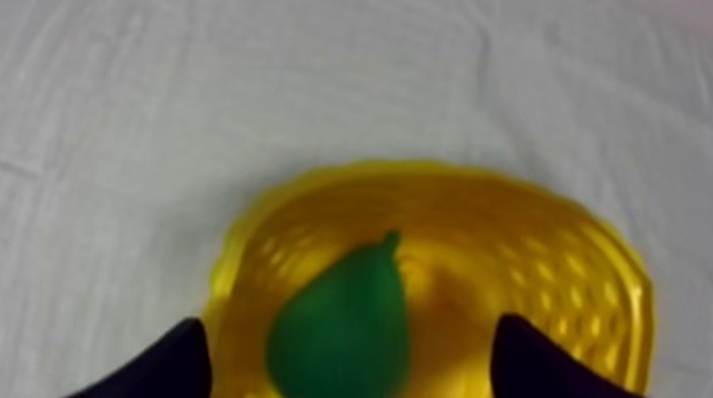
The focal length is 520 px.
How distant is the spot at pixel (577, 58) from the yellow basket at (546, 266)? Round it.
About 7 in.
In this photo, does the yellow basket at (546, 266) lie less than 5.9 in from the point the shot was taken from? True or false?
False.
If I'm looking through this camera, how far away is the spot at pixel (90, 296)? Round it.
About 10 in.
